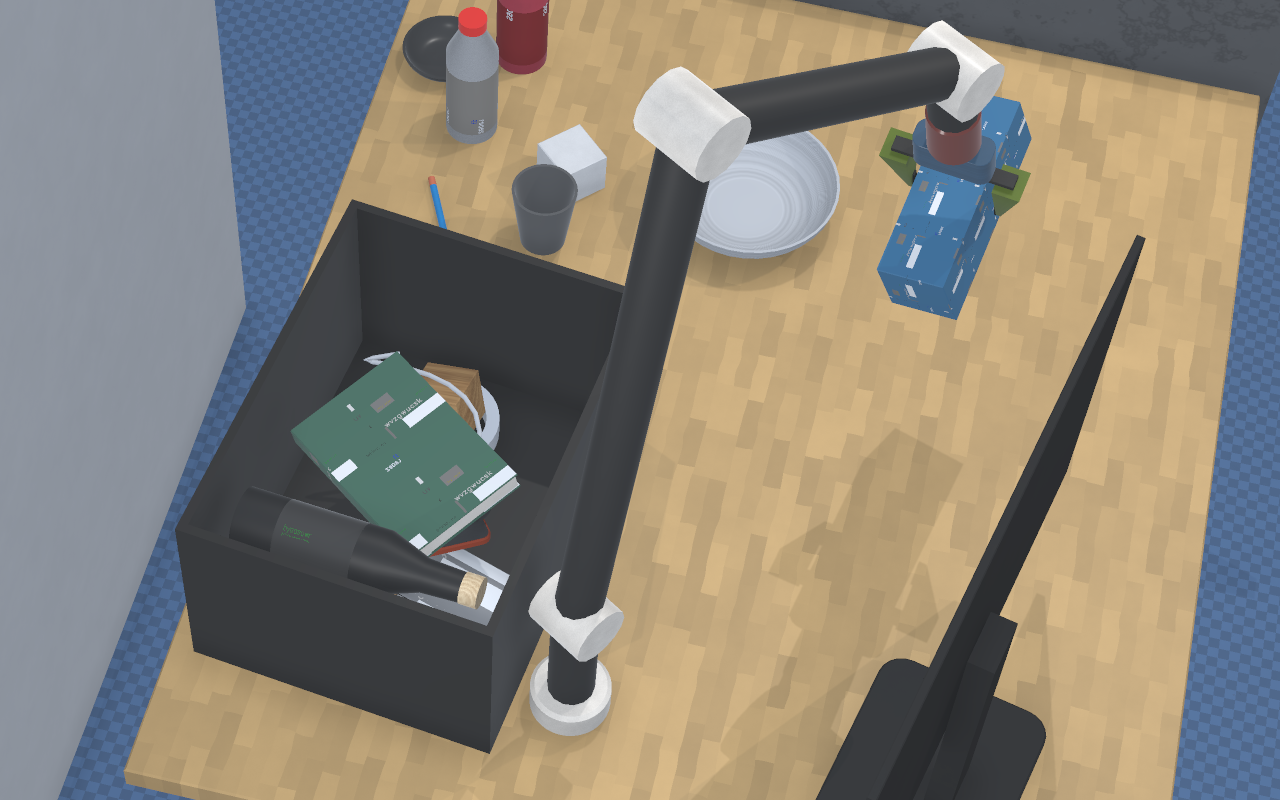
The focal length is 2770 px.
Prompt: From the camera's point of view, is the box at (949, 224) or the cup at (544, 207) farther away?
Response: cup

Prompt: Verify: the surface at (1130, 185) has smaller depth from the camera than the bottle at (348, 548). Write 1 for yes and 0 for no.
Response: 0

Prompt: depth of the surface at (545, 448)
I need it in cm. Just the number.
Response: 277

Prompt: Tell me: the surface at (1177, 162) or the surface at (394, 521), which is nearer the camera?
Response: surface at (394, 521)

